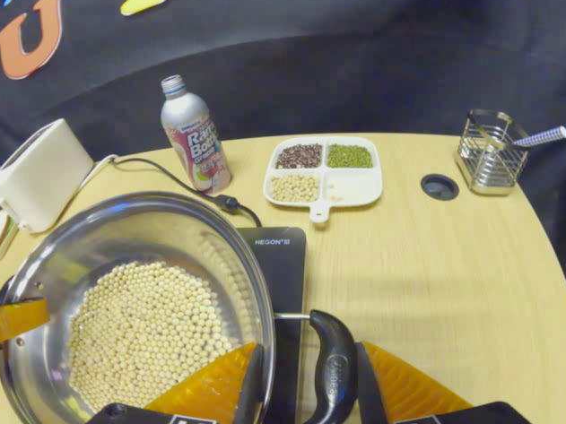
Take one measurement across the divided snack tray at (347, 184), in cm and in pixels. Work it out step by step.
Actual size ≈ 16.2 cm
Opposite edges: (265, 179), (381, 179)
Size in the image = 381 - 265 = 116 px
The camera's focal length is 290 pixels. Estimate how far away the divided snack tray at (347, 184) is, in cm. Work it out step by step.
Distance from the camera = focal length * actual size / size in the image = 290 * 16.2 / 116 = 40.5 cm
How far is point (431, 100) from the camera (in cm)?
50.2
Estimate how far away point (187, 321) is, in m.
0.204
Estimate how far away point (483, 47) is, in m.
0.366
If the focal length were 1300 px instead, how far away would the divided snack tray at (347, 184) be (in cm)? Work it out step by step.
Distance from the camera = focal length * actual size / size in the image = 1300 * 16.2 / 116 = 181.6 cm
